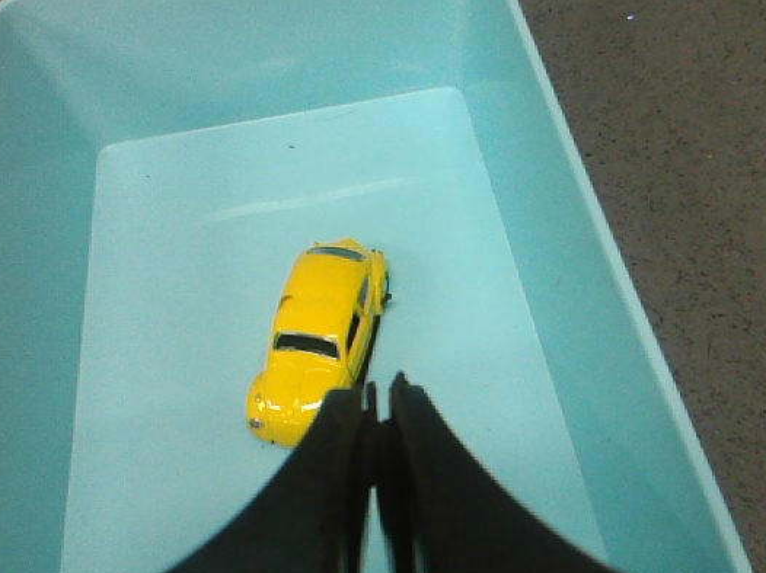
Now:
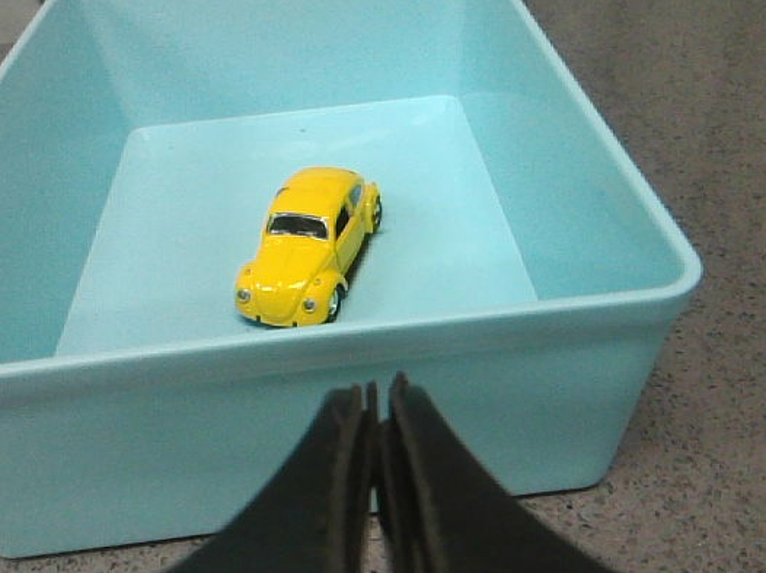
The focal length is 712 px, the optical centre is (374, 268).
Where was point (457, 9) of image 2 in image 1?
[462, 4]
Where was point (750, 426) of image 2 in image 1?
[765, 559]
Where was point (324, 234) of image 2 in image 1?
[335, 353]
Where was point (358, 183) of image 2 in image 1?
[366, 279]
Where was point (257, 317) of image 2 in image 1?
[271, 441]
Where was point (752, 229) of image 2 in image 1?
out of view
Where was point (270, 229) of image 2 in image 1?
[277, 344]
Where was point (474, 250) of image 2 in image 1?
[489, 329]
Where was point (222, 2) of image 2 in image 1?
[186, 15]
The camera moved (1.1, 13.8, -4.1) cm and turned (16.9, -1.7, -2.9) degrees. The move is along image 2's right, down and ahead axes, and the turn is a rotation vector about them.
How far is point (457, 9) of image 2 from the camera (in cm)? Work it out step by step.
Same point in image 1: (462, 4)
Lens distortion: small
With the camera's turn undone = (462, 4) rotated by (-16.9, 1.7, 2.9) degrees = (485, 229)
Disparity in y = 229 - 9 = 220 px
Pixels from centre = 229 - 268 = -39 px
Depth = (focal length · move down - pixels from centre · move ahead) / disparity = (712 · 13.8 - (-39) · (-4.1)) / 220 = (9825.6 - 159.9) / 220 = 9665.7 / 220 = 43.9 cm
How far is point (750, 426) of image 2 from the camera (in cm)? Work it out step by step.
Same point in image 1: (765, 559)
Lens distortion: small
With the camera's turn undone = (765, 559) rotated by (-16.9, 1.7, 2.9) degrees = (851, 883)
Disparity in y = 883 - 426 = 457 px
Pixels from centre = 883 - 268 = 615 px
Depth = (focal length · move down - pixels from centre · move ahead) / disparity = (712 · 13.8 - 615 · (-4.1)) / 457 = (9825.6 - (-2521.5)) / 457 = 12347.1 / 457 = 27.0 cm
